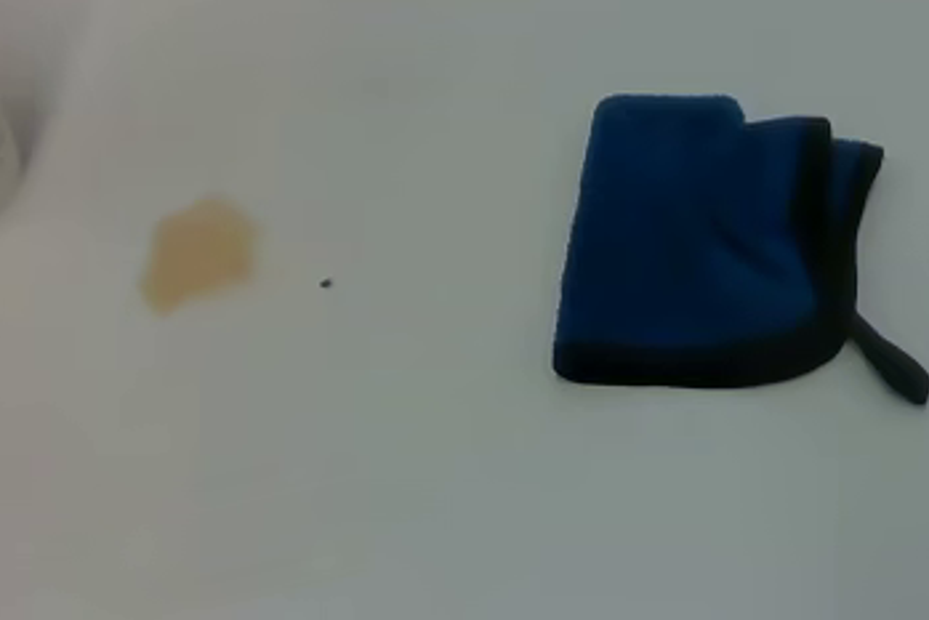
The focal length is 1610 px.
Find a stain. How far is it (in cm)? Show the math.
Position in the image: (206, 246)
Edges: (142, 280), (254, 224)
Apparent size = √((254 - 142)² + (280 - 224)²) = 125 px
True size ≈ 4.5 cm
Distance = focal length · true size / apparent size = 1610 · 4.5 / 125 = 58.0 cm
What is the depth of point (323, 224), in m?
0.607
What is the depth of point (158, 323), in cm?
58.6
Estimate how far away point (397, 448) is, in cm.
55.2
